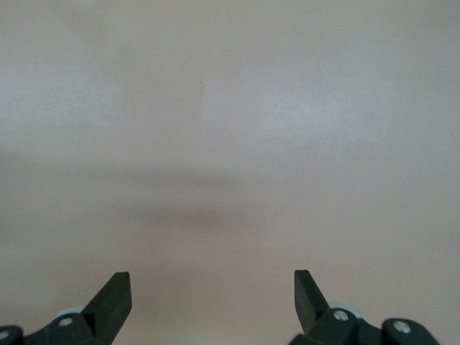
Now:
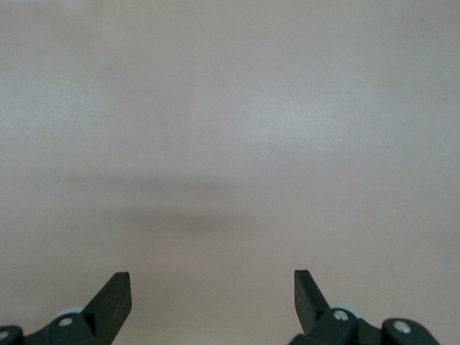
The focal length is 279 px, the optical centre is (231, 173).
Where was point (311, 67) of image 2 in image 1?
[329, 59]
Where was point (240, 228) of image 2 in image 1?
[252, 225]
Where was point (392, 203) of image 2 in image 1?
[412, 201]
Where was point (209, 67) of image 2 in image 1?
[222, 59]
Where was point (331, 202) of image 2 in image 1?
[347, 200]
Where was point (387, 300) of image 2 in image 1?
[404, 303]
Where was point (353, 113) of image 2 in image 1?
[372, 107]
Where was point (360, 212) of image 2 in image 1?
[377, 211]
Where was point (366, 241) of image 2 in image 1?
[382, 241]
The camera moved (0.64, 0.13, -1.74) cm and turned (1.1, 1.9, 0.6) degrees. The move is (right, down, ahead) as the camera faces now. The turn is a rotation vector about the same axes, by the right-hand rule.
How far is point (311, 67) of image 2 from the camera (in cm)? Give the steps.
Same point in image 1: (329, 59)
Lens distortion: small
Corrected for the turn = (329, 59) rotated by (-1.1, -1.9, -0.6) degrees = (317, 65)
Shift in x = 317 − 311 = 6 px, too small to triangulate
Depth ≈ 58.9 cm
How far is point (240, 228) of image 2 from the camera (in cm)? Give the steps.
Same point in image 1: (252, 225)
Lens distortion: small
Corrected for the turn = (252, 225) rotated by (-1.1, -1.9, -0.6) degrees = (243, 230)
Shift in x = 243 − 240 = 3 px, too small to triangulate
Depth ≈ 63.6 cm
